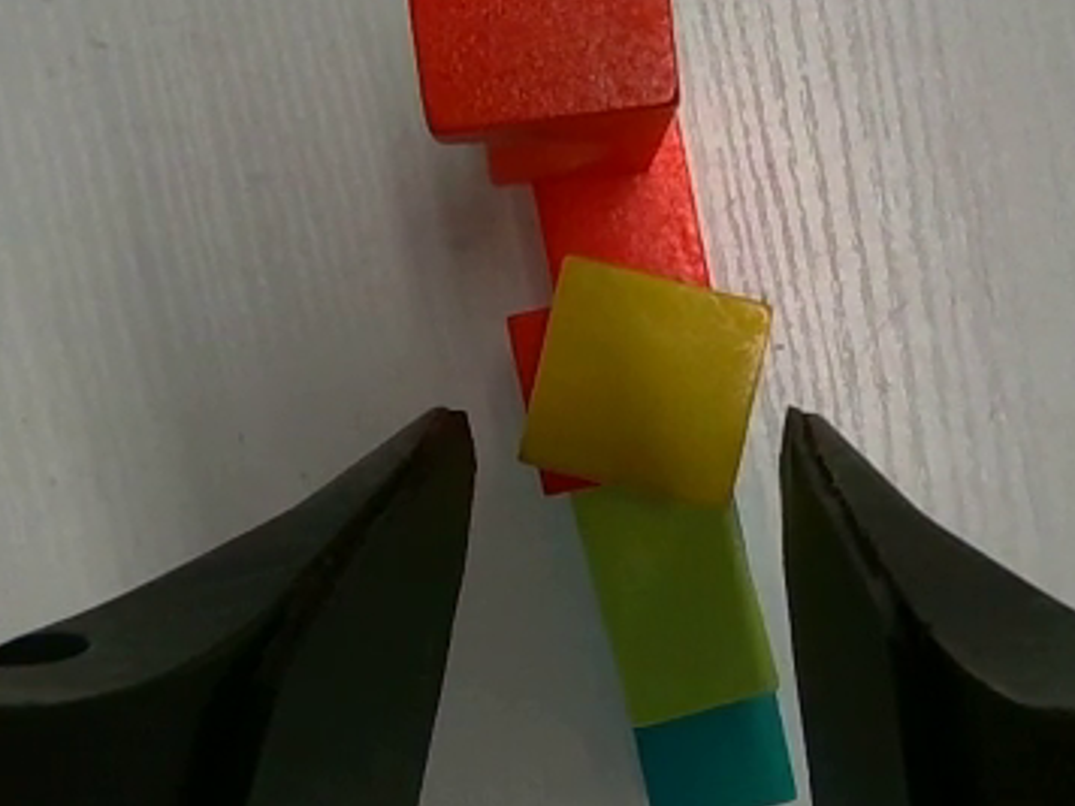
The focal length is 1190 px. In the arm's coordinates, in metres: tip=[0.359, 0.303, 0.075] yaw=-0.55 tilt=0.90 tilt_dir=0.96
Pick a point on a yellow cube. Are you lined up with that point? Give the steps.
Yellow cube: pixel (650, 366)
Spot straight below the gripper: (624, 442)
Gap right in the picture: about 0.002 m
Gap up in the picture: about 0.010 m
Picture right, in the arm's axes = (cos(yaw), sin(yaw)) = (cos(-0.55), sin(-0.55)) = (0.853, -0.523)
Picture up, in the arm's axes = (-sin(yaw), cos(yaw)) = (0.523, 0.853)
Move = gap right * picture right + gap up * picture up = 0.002 * (0.853, -0.523) + 0.010 * (0.523, 0.853) = (0.007, 0.007) m
Target = tip + move = (0.359, 0.303) + (0.007, 0.007) = (0.366, 0.310) m
Length of the move = sqrt(0.007^2 + 0.007^2) = 0.010 m
Lined up (within 0.02 m)? 0.010 < 0.02, so yes
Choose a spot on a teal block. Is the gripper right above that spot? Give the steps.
Teal block: pixel (717, 762)
Spot straight below the gripper: (624, 442)
Gap right in the picture: about 0.017 m
Gap up in the picture: about -0.059 m
Picture right, in the arm's axes = (cos(yaw), sin(yaw)) = (cos(-0.55), sin(-0.55)) = (0.853, -0.523)
Picture up, in the arm's axes = (-sin(yaw), cos(yaw)) = (0.523, 0.853)
Move = gap right * picture right + gap up * picture up = 0.017 * (0.853, -0.523) + (-0.059) * (0.523, 0.853) = (-0.016, -0.059) m
Target = tip + move = (0.359, 0.303) + (-0.016, -0.059) = (0.343, 0.244) m
Length of the move = sqrt((-0.016)^2 + (-0.059)^2) = 0.061 m
Lined up (within 0.02 m)? 0.061 >= 0.02, so no
